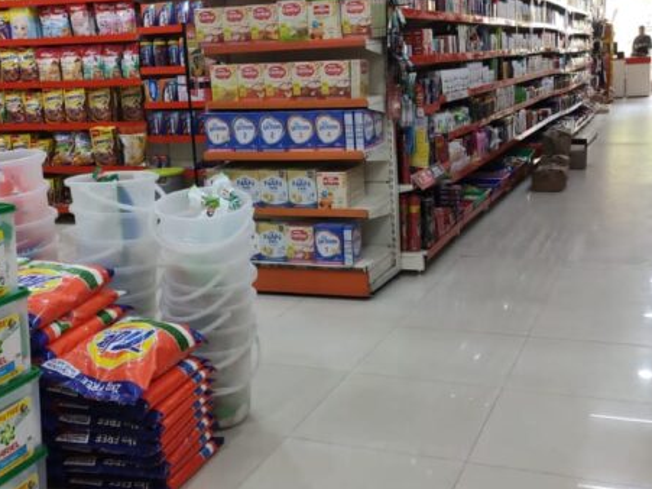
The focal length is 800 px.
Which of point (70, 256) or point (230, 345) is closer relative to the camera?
point (230, 345)

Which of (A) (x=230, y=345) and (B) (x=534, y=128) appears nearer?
(A) (x=230, y=345)

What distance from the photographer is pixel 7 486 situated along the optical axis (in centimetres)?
242

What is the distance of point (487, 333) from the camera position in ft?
13.9

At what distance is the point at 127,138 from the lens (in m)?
7.09

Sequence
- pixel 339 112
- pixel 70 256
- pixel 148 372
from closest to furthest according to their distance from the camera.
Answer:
pixel 148 372, pixel 339 112, pixel 70 256

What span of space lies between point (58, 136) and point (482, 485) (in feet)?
19.9

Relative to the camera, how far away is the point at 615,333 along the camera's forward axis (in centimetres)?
413

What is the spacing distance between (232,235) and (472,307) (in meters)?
2.02

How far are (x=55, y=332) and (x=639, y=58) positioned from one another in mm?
25364

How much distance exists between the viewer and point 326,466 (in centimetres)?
292

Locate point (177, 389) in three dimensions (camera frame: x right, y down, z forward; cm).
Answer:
(-52, 51, 280)

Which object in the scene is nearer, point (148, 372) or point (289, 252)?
point (148, 372)

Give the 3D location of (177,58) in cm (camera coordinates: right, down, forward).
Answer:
(-130, -162, 707)

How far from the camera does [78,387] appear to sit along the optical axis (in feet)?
8.56

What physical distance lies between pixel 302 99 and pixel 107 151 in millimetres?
2951

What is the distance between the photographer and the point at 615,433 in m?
3.06

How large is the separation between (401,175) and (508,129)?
3.80 m

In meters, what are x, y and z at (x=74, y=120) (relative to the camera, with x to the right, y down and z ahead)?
(-2.33, -1.14, 7.47)

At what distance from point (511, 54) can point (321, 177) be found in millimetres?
4851

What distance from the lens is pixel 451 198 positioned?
629cm

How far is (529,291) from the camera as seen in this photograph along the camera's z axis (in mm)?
4949

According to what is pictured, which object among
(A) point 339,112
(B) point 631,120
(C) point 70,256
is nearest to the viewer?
(A) point 339,112
